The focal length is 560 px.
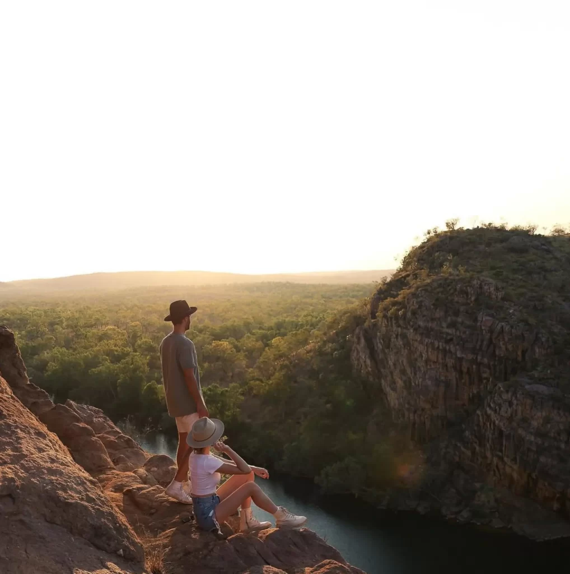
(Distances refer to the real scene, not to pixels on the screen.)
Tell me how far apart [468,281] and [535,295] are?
4.22 metres

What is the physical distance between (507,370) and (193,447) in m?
30.5

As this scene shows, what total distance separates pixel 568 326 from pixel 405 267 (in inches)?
593

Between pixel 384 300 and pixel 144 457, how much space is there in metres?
34.2

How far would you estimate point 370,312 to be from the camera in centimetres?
4503

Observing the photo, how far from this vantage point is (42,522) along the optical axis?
19.9 ft

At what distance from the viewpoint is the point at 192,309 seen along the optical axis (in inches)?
328

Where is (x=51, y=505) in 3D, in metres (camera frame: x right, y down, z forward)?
(-2.64, 2.47, 6.30)

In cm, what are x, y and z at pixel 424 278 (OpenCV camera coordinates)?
(1027, -64, 4122)

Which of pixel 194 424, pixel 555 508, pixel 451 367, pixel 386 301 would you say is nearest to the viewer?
pixel 194 424

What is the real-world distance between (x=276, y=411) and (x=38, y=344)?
90.7 feet

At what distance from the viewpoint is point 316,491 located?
3547cm

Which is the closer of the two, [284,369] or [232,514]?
[232,514]

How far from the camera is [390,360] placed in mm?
40594

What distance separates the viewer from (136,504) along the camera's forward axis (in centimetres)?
862

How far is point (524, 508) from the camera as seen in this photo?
30156 millimetres

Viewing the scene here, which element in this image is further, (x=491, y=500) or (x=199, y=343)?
(x=199, y=343)

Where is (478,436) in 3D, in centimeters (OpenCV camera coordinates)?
(1161, 899, 3353)

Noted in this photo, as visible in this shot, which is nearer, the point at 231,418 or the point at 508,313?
the point at 508,313

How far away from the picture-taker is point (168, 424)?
142 feet

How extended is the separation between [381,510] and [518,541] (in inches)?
295

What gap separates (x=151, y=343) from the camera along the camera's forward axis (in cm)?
6006

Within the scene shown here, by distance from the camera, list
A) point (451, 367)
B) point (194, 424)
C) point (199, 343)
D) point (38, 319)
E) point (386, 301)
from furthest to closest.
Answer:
point (38, 319)
point (199, 343)
point (386, 301)
point (451, 367)
point (194, 424)
